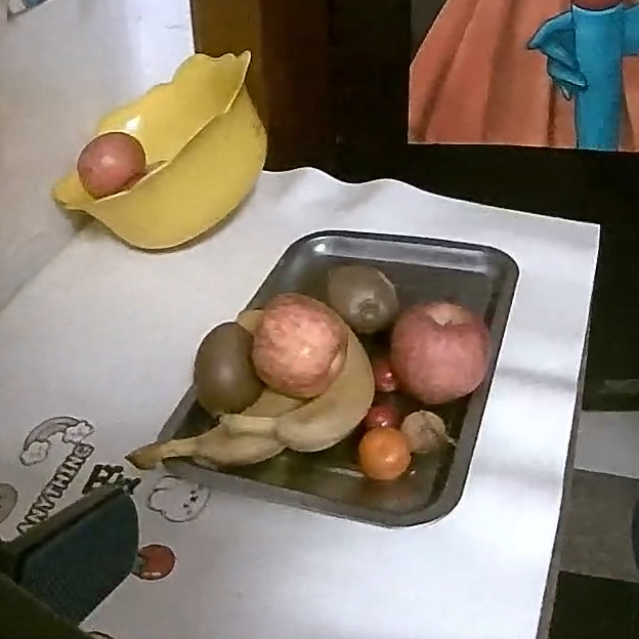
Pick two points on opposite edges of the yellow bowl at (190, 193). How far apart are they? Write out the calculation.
Physical size ≈ 16.9 cm
Edges: (94, 217), (253, 106)
Apparent size = √((253 - 94)² + (217 - 106)²) = 194 px
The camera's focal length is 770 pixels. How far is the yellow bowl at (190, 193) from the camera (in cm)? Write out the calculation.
Depth = focal length · physical size / apparent size = 770 · 16.9 / 194 = 67.1 cm
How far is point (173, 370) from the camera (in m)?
0.570
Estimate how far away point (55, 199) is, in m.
0.684
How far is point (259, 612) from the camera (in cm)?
40.6
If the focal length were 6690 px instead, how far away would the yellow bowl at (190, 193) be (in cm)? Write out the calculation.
Depth = focal length · physical size / apparent size = 6690 · 16.9 / 194 = 582.8 cm
